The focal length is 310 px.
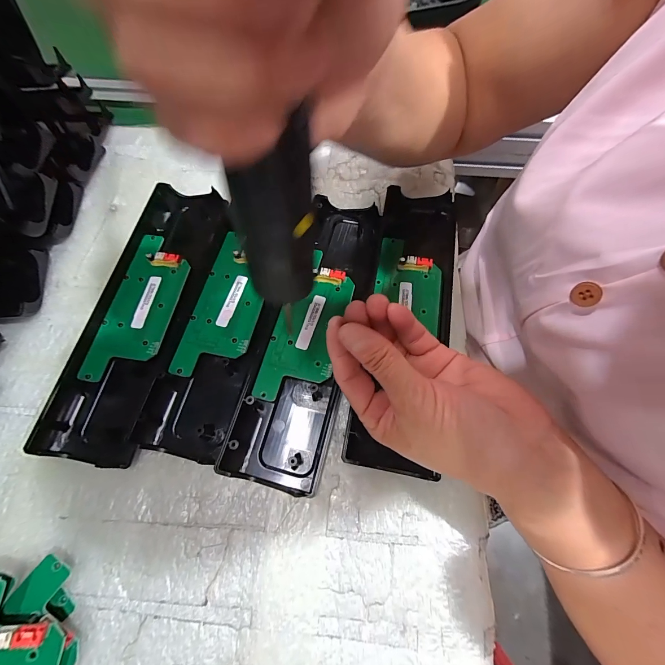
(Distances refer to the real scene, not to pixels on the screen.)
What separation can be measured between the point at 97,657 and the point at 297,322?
24.2 cm

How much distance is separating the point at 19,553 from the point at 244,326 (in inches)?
8.22

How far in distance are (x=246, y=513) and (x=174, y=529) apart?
0.157 feet

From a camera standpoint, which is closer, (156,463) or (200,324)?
(156,463)

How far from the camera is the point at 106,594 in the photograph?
20.0 cm

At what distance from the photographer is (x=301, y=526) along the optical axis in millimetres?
211

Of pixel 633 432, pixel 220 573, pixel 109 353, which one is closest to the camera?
pixel 633 432

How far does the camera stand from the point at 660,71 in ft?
0.416

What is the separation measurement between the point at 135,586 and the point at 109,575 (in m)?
0.019

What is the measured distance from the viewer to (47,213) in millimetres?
280

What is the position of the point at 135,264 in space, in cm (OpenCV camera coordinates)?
(-17.3, -6.0, 27.6)

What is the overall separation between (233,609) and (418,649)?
114mm

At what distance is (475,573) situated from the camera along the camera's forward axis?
0.655 feet

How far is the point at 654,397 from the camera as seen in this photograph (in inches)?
5.03

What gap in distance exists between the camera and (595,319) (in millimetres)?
146

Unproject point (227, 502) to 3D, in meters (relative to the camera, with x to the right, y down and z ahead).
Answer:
(-0.073, 0.118, 0.218)

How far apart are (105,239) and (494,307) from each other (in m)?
0.355

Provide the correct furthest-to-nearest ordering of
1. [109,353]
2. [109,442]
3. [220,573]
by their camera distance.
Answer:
[109,353], [109,442], [220,573]

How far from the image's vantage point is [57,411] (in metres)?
0.228

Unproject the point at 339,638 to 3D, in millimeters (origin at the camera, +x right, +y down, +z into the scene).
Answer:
(4, 186, 190)

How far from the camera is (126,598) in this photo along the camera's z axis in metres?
0.199

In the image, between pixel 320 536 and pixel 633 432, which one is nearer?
pixel 633 432
